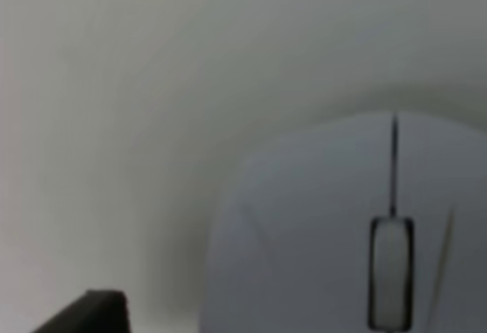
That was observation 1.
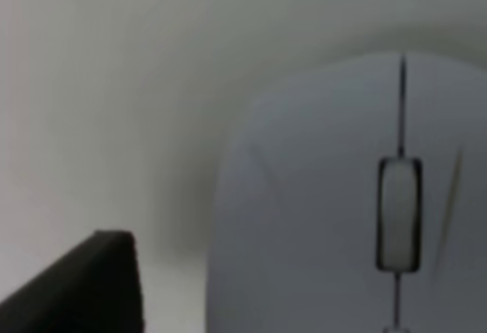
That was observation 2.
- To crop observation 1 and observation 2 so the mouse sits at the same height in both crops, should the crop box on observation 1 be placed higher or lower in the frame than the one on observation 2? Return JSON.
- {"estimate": "lower"}
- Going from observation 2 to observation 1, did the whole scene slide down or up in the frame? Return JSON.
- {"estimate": "down"}
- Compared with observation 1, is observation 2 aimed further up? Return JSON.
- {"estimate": "no"}
